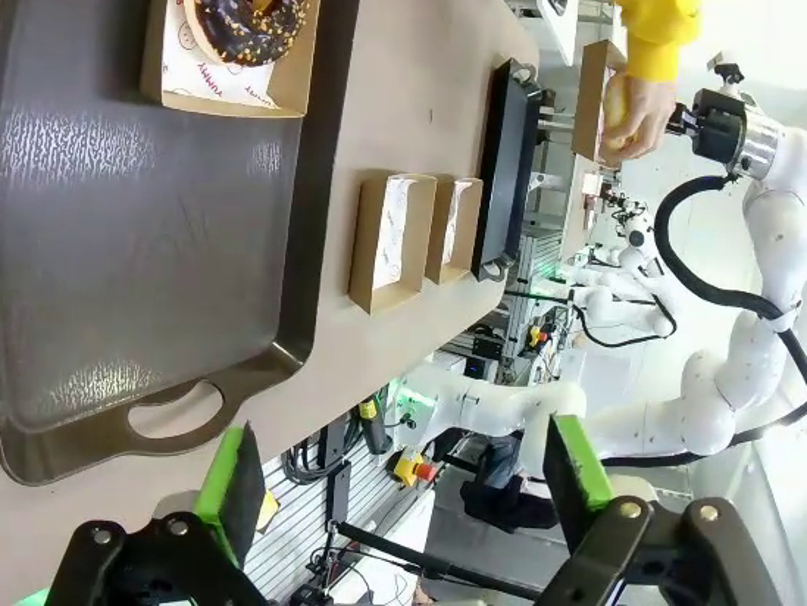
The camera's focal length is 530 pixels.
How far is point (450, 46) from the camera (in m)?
0.660
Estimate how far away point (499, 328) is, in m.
2.835
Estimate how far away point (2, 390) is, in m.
0.216
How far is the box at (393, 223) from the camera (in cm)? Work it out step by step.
Physical size ≈ 15.1 cm
Opposite edges: (382, 310), (400, 174)
Size in the image = √((400 - 382)² + (310 - 174)²) = 137 px
Depth = focal length · physical size / size in the image = 530 · 15.1 / 137 = 58.4 cm
